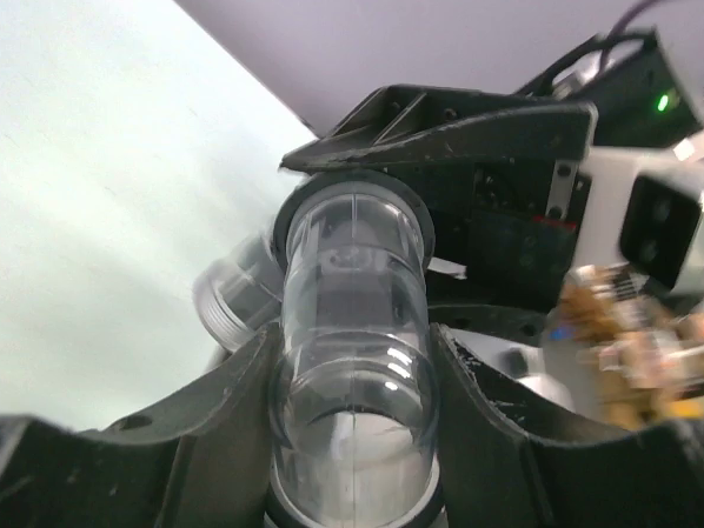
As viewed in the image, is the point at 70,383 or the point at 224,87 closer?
the point at 70,383

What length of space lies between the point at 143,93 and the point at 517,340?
50.8 centimetres

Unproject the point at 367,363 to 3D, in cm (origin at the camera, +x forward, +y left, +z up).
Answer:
(11.2, -0.4, -2.4)

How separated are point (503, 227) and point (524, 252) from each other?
0.051ft

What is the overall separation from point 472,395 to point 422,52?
72.2 cm

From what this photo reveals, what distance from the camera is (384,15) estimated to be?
683 mm

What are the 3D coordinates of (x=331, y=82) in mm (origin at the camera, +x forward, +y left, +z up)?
(765, 34, 300)

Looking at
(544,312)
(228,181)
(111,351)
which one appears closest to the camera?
(544,312)

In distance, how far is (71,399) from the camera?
348 millimetres

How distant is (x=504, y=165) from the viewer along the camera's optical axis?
208 mm

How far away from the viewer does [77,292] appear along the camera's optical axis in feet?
1.266

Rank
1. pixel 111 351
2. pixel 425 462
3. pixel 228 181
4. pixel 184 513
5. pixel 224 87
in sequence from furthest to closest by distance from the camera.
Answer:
pixel 224 87 → pixel 228 181 → pixel 111 351 → pixel 425 462 → pixel 184 513

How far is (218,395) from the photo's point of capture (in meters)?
0.088

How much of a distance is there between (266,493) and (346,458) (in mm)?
21

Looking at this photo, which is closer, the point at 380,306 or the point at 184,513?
the point at 184,513

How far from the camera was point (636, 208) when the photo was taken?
0.193 meters

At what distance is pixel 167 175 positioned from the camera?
1.666 feet

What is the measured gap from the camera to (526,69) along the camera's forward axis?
27.97 inches

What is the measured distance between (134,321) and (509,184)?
34.2 centimetres

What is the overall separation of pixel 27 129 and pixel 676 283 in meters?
0.503

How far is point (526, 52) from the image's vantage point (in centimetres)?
69.0

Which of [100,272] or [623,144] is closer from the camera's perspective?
[623,144]

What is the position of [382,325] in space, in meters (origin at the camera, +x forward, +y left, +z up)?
(0.124, -0.008, -0.016)
